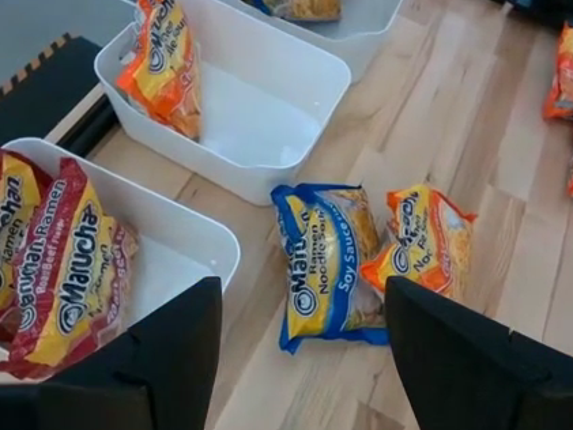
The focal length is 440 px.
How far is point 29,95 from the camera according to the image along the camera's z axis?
1.382 meters

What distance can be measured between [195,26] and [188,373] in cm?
44.0

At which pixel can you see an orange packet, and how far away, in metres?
(161, 53), 0.359 metres

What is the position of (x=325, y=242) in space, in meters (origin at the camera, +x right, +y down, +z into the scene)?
(0.030, 0.022, 0.348)

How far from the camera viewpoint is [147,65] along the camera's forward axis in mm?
345

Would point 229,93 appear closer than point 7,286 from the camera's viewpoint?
No

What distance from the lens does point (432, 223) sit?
1.231 ft

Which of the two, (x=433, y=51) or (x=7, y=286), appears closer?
(x=7, y=286)

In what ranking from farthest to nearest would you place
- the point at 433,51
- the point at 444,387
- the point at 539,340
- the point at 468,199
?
1. the point at 433,51
2. the point at 468,199
3. the point at 539,340
4. the point at 444,387

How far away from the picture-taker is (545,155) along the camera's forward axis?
50.0 centimetres

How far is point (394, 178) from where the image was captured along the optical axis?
455mm

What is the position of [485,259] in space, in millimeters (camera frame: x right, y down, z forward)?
(189, 42, 428)

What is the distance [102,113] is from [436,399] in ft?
1.376

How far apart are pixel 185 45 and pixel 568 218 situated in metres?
0.419

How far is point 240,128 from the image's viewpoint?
0.447 m

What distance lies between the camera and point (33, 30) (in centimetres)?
155.0

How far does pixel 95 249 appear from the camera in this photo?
0.911 feet

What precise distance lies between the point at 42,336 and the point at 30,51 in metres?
1.625
